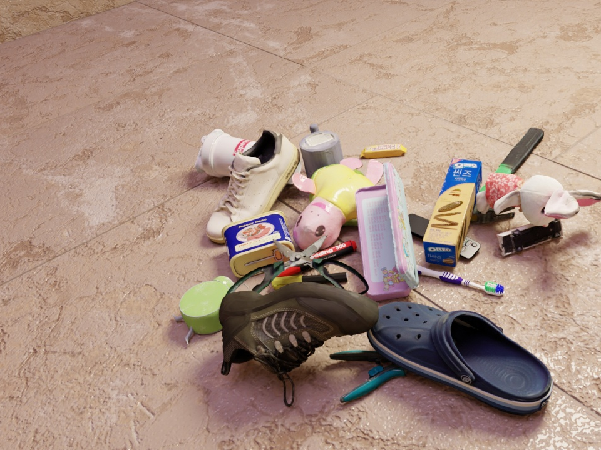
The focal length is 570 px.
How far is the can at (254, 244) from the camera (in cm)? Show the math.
Opposite edges: (227, 253), (289, 232)
Actual size parallel to the image plane ≈ 11.4 cm
Apparent size = √((289 − 227)² + (253 − 232)²) = 65 px
Depth = focal length × actual size / apparent size = 570 × 11.4 / 65 = 100.0 cm
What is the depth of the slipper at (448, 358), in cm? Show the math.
Opposite edges: (378, 314), (551, 388)
Actual size parallel to the image plane ≈ 24.3 cm
Apparent size = √((551 − 378)² + (388 − 314)²) = 188 px
Depth = focal length × actual size / apparent size = 570 × 24.3 / 188 = 73.7 cm
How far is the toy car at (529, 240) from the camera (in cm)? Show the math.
Opposite edges: (499, 246), (562, 226)
Actual size parallel to the image plane ≈ 10.9 cm
Apparent size = √((562 − 499)² + (246 − 226)²) = 66 px
Depth = focal length × actual size / apparent size = 570 × 10.9 / 66 = 94.1 cm
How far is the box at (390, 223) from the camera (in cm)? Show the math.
Opposite edges: (384, 162), (403, 297)
Actual size parallel to the image plane ≈ 21.7 cm
Apparent size = √((403 − 384)² + (297 − 162)²) = 136 px
Depth = focal length × actual size / apparent size = 570 × 21.7 / 136 = 90.9 cm
